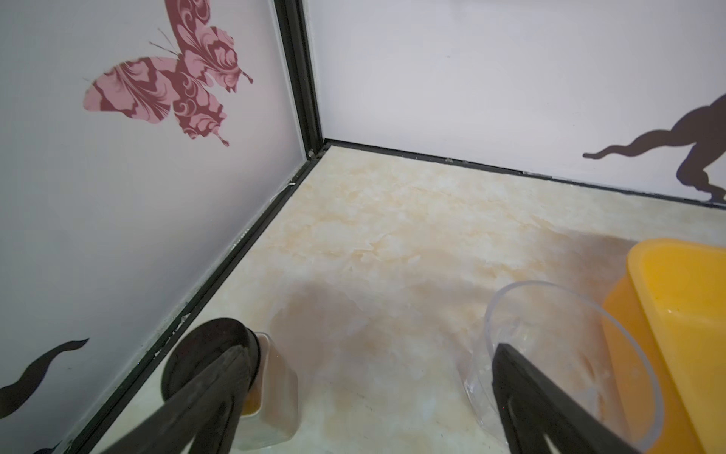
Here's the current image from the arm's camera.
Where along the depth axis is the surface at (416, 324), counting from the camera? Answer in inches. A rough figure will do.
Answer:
10
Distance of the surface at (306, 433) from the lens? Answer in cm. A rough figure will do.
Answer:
19
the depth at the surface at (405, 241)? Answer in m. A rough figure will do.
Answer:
0.31
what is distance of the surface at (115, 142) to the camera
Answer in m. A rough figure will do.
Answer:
0.22
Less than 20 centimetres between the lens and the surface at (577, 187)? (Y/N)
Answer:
N
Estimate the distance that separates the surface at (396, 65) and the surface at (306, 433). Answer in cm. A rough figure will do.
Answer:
44
